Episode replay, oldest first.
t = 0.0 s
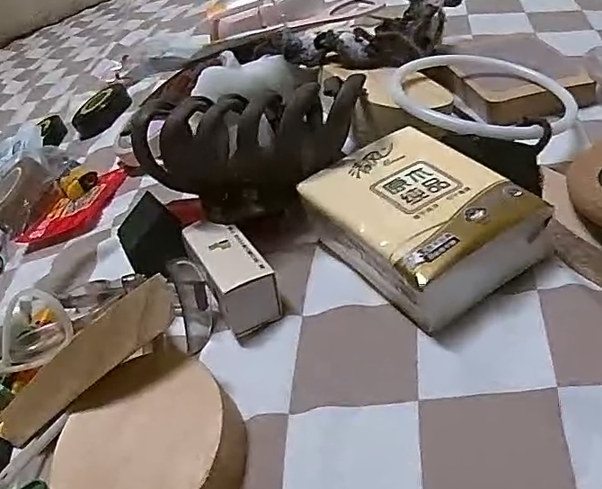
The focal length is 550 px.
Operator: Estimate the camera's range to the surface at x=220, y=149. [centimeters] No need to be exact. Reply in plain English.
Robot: It's roughly 20 centimetres from the lens.
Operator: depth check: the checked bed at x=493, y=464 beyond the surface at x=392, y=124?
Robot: no
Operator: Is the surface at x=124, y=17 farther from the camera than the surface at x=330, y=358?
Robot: yes
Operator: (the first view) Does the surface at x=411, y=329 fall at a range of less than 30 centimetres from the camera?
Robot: yes
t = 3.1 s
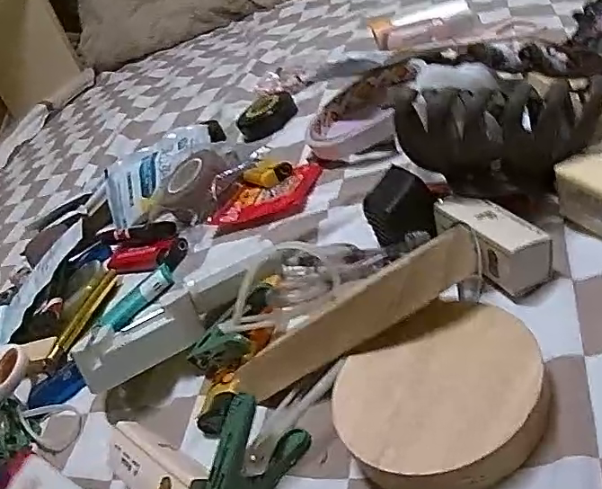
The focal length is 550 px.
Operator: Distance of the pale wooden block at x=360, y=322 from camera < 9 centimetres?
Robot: no
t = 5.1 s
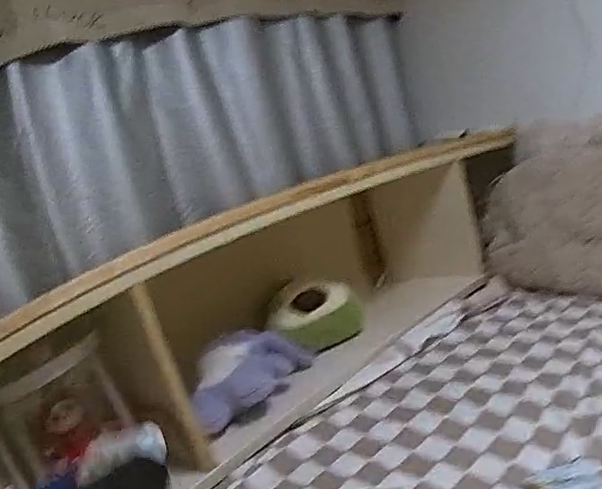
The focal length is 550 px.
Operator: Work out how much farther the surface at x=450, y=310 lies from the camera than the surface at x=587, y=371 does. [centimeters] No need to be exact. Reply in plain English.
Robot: By about 27 centimetres.
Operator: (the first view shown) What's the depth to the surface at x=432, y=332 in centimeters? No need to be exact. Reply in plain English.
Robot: Estimated at 16 centimetres.
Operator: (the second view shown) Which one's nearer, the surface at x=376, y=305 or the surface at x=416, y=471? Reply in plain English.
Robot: It's the surface at x=416, y=471.
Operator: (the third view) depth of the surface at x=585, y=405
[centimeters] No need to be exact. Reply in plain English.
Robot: Its depth is about 58 centimetres.
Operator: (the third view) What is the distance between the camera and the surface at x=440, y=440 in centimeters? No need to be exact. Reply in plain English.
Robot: About 61 centimetres from the camera.
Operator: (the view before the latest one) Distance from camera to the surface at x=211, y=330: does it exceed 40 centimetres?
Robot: no
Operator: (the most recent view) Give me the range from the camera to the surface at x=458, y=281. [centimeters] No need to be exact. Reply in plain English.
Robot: 109 centimetres.
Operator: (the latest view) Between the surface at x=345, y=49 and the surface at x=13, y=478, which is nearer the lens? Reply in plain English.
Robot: It's the surface at x=13, y=478.
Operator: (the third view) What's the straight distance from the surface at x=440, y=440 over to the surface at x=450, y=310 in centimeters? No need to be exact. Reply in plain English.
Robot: Roughly 34 centimetres.
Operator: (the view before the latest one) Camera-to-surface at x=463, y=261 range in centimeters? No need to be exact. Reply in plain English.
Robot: About 17 centimetres.
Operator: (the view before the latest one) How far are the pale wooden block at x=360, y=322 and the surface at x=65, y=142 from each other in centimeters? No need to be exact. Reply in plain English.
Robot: They're about 69 centimetres apart.
